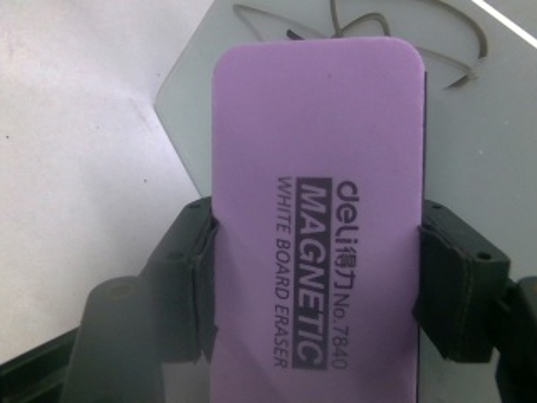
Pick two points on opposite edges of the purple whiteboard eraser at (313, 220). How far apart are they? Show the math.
Actual span ≈ 4.2 cm
Opposite edges: (218, 220), (418, 221)
Span in the image = √((418 − 218)² + (221 − 220)²) = 200 px
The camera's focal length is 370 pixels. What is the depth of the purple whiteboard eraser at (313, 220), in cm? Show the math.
Distance from the camera = focal length × actual span / span in the image = 370 × 4.2 / 200 = 7.8 cm
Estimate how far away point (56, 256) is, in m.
0.125
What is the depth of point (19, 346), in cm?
10.7
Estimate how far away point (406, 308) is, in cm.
7.5
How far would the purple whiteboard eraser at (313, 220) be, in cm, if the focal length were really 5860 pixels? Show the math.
Distance from the camera = focal length × actual span / span in the image = 5860 × 4.2 / 200 = 123.1 cm
